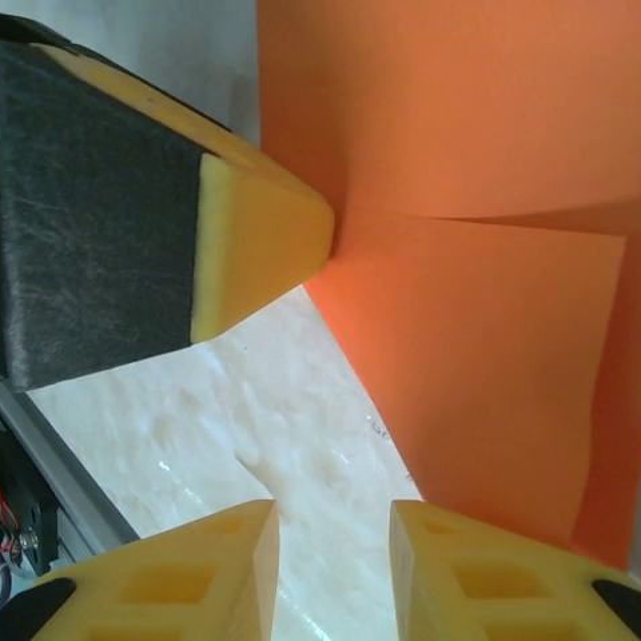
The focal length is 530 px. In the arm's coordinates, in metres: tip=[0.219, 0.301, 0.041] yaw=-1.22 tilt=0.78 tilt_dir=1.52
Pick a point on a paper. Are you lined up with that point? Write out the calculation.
Paper: at (480, 200)
Where the gripper would land if lowered straight down: (431, 467)
Gap right in the image ≈ 0.010 m
Gap up in the image ≈ 0.057 m
Image right, in the arm's axes = (cos(yaw), sin(yaw)) = (cos(-1.22), sin(-1.22)) = (0.344, -0.939)
Image up, in the arm's axes = (-sin(yaw), cos(yaw)) = (0.939, 0.344)
Move = gap right · image right + gap up · image up = 0.010 · (0.344, -0.939) + 0.057 · (0.939, 0.344) = (0.057, 0.010) m
Target = tip + move = (0.219, 0.301) + (0.057, 0.010) = (0.276, 0.311) m
Distance to move = √(0.057² + 0.010²) = 0.058 m
Lined up (within 0.02 m)? 0.058 ≥ 0.02, so no
